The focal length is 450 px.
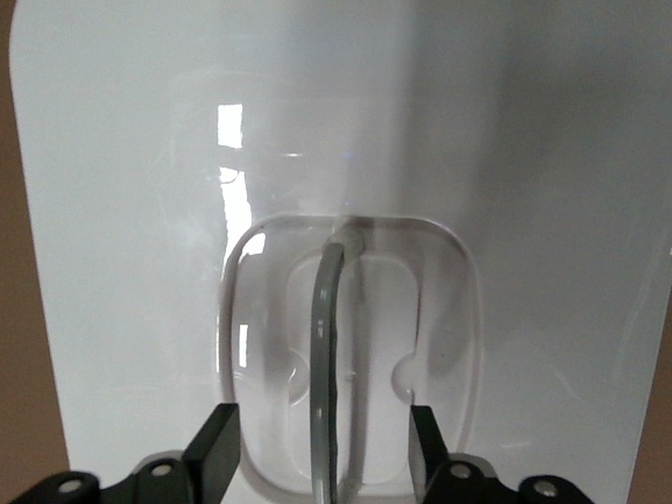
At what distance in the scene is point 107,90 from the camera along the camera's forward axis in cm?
15.8

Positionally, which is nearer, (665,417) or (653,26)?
(653,26)

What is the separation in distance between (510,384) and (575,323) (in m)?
0.034

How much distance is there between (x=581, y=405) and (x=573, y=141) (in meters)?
0.102

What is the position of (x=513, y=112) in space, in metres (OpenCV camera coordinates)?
(0.059, -0.047, 0.149)

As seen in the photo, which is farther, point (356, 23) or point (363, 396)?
point (363, 396)

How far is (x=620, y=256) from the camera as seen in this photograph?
15.8 cm

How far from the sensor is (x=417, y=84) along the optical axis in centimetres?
14.9

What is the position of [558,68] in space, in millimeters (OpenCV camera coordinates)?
(73, -60, 145)

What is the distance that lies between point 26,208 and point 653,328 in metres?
0.241

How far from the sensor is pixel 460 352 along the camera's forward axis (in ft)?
0.556

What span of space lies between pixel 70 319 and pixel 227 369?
0.064 meters

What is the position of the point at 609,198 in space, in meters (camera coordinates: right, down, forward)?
(0.096, -0.019, 0.153)

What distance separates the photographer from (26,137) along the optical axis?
16.4 centimetres

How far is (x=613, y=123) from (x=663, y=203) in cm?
3.4

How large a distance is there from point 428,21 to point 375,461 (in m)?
0.166

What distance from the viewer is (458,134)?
15.1 cm

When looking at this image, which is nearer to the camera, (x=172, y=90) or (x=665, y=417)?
(x=172, y=90)

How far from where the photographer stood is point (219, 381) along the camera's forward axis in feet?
0.589

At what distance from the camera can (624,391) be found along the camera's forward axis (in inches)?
6.71

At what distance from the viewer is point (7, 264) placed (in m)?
0.180
